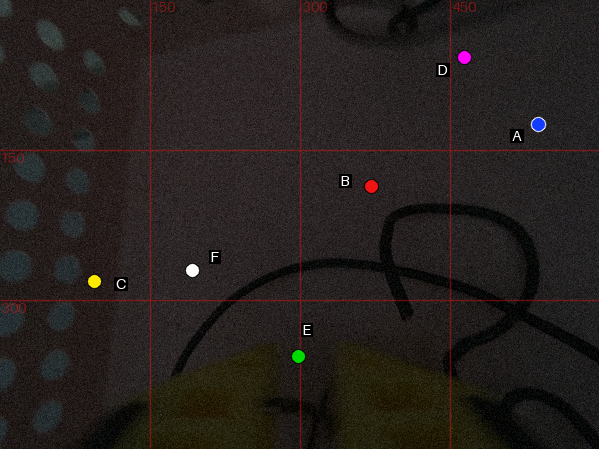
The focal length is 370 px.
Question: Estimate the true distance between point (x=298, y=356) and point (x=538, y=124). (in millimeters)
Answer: 91

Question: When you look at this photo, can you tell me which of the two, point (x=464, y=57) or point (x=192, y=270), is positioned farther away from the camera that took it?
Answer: point (x=192, y=270)

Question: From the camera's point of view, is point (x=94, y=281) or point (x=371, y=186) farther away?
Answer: point (x=94, y=281)

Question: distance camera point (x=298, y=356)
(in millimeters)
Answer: 107

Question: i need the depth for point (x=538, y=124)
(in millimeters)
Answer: 95

